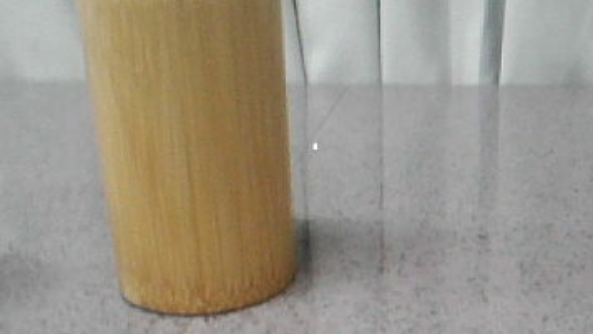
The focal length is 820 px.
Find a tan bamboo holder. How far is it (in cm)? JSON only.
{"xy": [183, 47], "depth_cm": 30.5}
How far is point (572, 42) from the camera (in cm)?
71.7
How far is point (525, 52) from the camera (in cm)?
72.5
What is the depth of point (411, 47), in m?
0.739
